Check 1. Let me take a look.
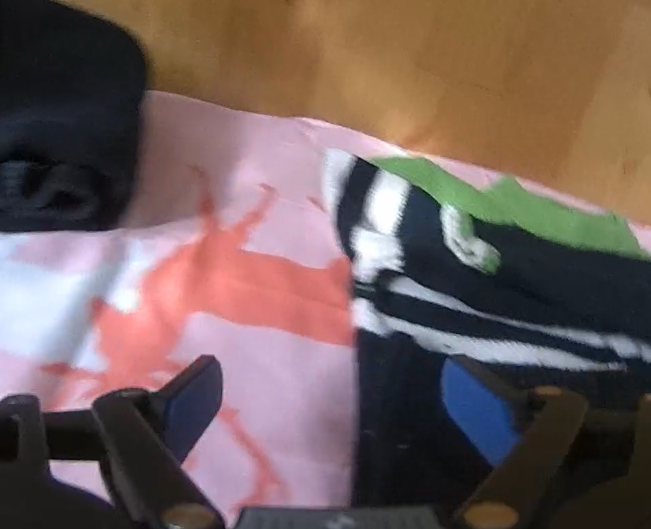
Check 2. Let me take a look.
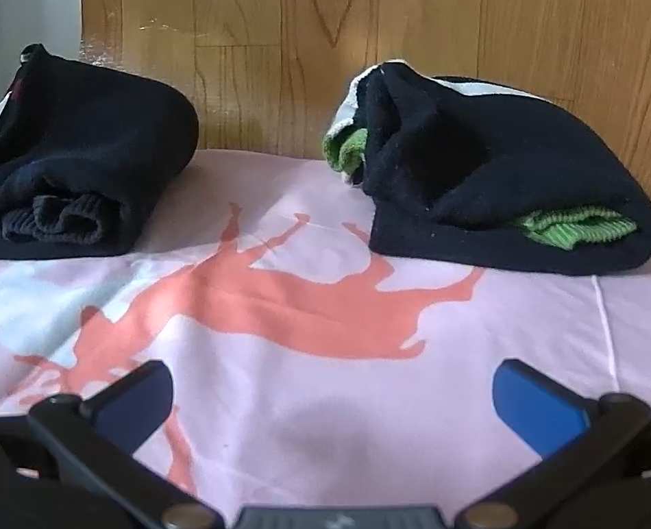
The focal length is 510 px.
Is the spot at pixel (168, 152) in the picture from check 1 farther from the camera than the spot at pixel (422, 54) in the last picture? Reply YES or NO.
NO
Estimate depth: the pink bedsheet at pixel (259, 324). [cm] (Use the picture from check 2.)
22.6
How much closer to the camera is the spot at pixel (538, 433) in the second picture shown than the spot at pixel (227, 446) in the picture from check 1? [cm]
6.8
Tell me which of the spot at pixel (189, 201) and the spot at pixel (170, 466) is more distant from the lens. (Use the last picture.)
spot at pixel (189, 201)
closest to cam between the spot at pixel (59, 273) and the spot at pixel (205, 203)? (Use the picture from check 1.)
spot at pixel (59, 273)
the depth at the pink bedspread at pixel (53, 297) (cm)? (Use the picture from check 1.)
20.7
